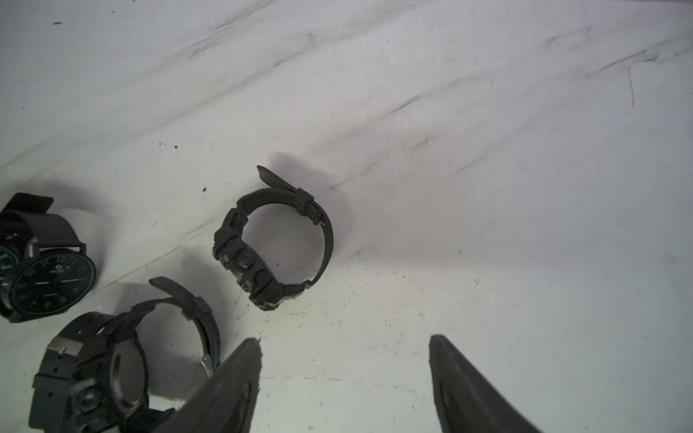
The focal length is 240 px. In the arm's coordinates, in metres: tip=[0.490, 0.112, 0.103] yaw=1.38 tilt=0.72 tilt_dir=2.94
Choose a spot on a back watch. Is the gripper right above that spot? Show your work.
Back watch: at (63, 268)
Going straight down, the gripper lands at: (341, 318)
Error right in the image ≈ -0.184 m
Error up in the image ≈ 0.031 m
Image right, in the arm's axes = (cos(yaw), sin(yaw)) = (cos(1.38), sin(1.38)) = (0.190, 0.982)
Image up, in the arm's axes = (-sin(yaw), cos(yaw)) = (-0.982, 0.190)
Move = error right × image right + error up × image up = -0.184 × (0.190, 0.982) + 0.031 × (-0.982, 0.190) = (-0.065, -0.175) m
Goal = tip + move = (0.490, 0.112) + (-0.065, -0.175) = (0.425, -0.063) m
Length of the move = √((-0.065)² + (-0.175)²) = 0.187 m
Lined up (within 0.02 m)? 0.187 ≥ 0.02, so no
